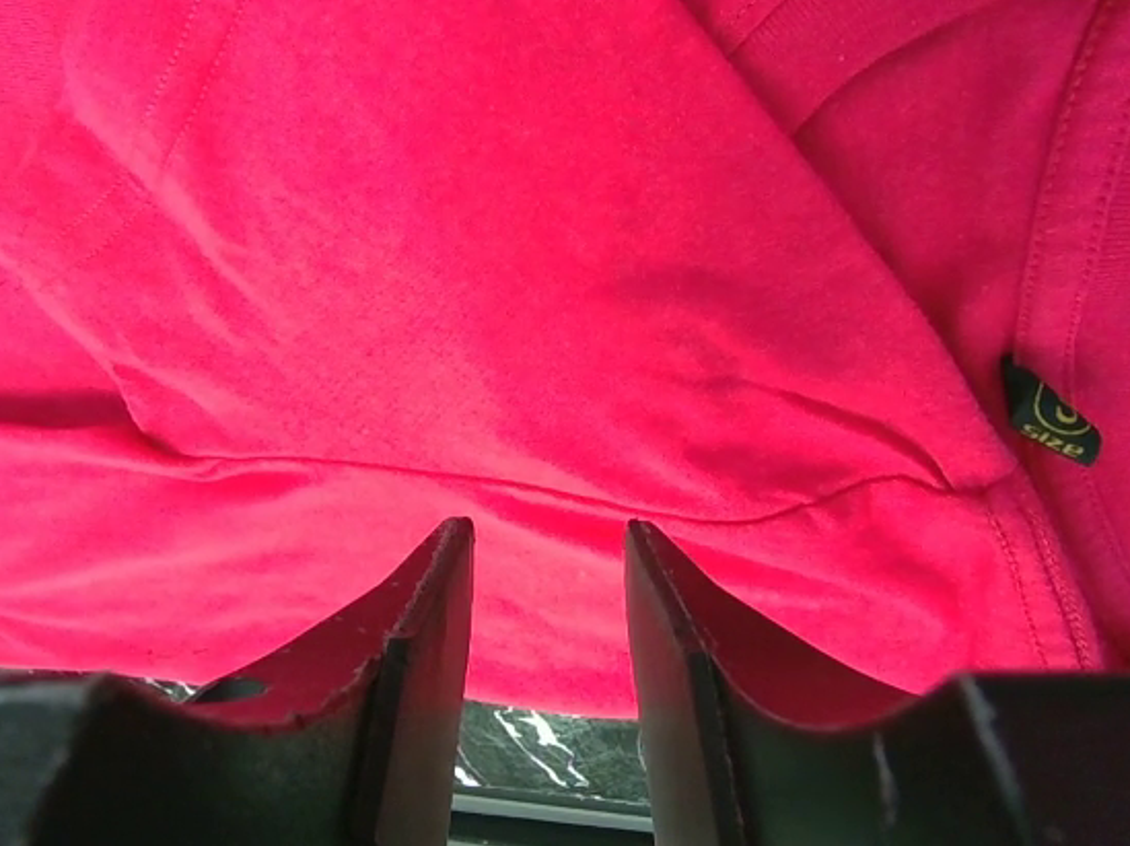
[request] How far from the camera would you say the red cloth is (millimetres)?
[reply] about 177 millimetres
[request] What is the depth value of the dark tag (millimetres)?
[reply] about 145 millimetres
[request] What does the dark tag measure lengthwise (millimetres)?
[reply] about 21 millimetres
